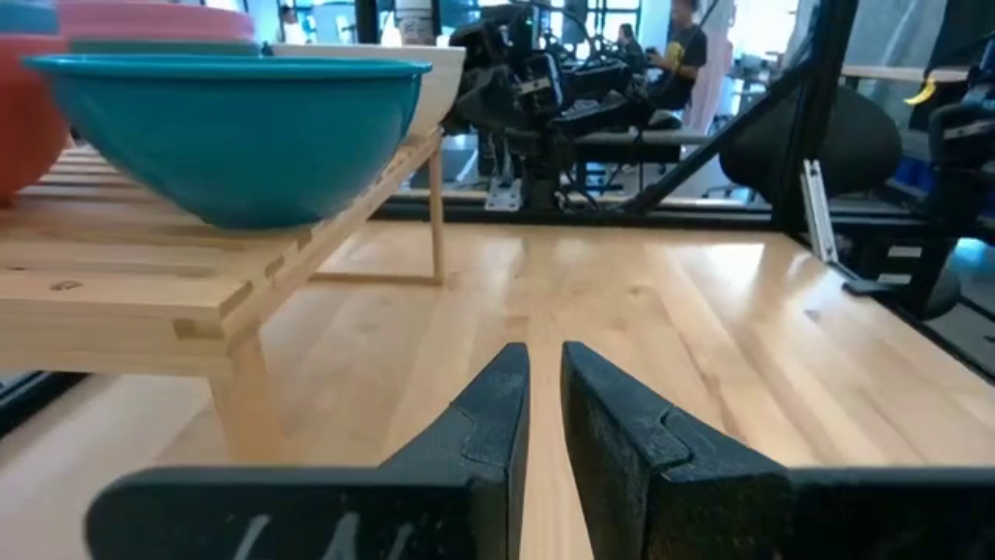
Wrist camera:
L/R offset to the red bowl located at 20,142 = Left: 21.4 cm.
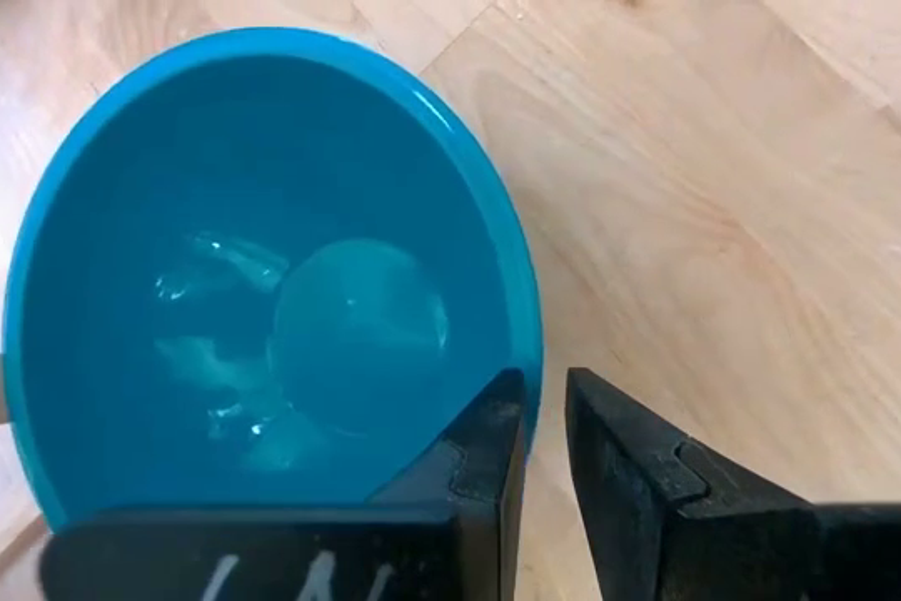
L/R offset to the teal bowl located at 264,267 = Left: 8.9 cm.
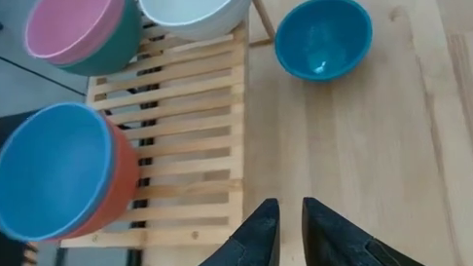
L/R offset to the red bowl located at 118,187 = Left: 16.5 cm.
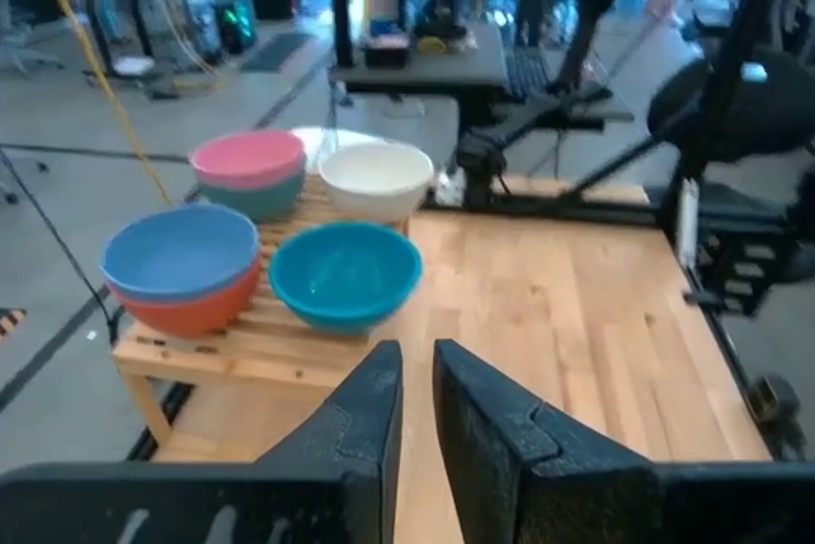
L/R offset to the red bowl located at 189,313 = Left: 18.0 cm.
